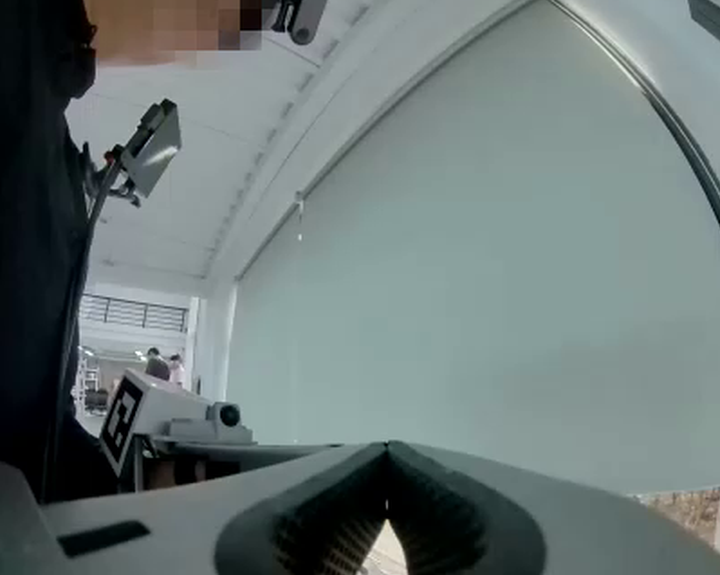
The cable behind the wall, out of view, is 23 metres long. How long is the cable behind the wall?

The cable behind the wall is 23 metres long.

distance from camera to the point at (632,314)?

41.4cm from the camera.

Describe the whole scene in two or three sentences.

A gripper with dark, ridged fingers is at the bottom of the view, facing a large pale blind that fills much of the photo. On the left, a person in dark clothing stands close by, near a white block with a black-and-white square marker. Farther back, under a white ceiling, other people can be seen in the room.

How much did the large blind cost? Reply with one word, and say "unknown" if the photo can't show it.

Unknown

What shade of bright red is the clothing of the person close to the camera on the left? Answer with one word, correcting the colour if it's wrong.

Black

Of the point at (208,383) and the blind at pixel (533,271), is the latter farther from the camera? (Y/N)

N.

